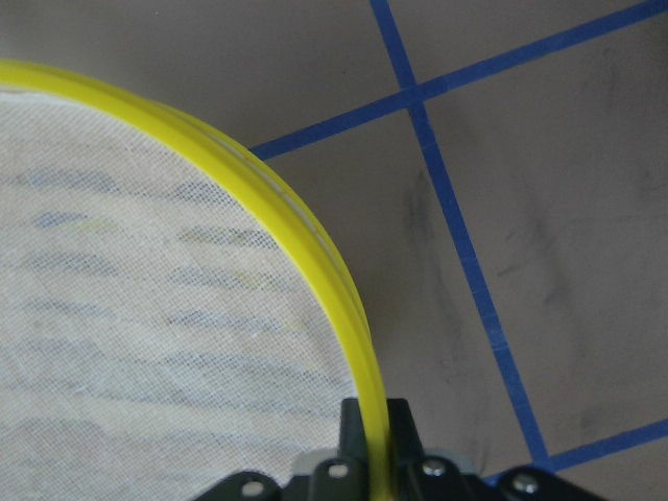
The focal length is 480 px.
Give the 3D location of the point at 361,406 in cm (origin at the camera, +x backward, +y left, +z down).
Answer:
(-13.2, -0.6, 4.4)

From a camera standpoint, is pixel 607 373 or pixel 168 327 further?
pixel 607 373

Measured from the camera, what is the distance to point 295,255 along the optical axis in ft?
0.389

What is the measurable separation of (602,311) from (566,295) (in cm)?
2.3

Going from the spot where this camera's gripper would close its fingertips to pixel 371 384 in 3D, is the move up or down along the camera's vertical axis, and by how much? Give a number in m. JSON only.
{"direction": "up", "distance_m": 0.025}

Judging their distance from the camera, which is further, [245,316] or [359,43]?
[359,43]

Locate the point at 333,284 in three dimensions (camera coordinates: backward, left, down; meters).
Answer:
(-0.120, 0.002, 0.009)

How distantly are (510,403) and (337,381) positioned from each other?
17.8cm

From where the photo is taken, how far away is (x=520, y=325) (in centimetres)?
28.9

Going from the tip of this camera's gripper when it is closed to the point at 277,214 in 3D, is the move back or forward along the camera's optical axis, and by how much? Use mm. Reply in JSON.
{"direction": "back", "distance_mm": 43}

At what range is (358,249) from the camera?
0.294m

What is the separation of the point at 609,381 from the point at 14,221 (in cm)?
31.0

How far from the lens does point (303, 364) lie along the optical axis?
158 millimetres

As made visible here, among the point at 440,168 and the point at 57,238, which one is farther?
the point at 440,168

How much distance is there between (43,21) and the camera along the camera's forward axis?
30.2cm

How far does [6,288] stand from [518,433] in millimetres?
274

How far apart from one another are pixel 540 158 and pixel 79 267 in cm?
24.8

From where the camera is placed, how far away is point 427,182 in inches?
11.43

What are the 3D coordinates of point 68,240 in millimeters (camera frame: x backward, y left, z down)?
(-162, 91, -2)

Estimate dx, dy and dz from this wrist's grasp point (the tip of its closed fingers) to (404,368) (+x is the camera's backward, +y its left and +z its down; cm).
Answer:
(-13.4, -2.8, 1.4)

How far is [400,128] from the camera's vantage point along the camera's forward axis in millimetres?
291

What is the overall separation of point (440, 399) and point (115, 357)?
19.5cm

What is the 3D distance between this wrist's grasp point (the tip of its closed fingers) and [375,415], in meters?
0.030

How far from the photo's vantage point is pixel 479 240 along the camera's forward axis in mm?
289

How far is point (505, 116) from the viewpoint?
287 millimetres
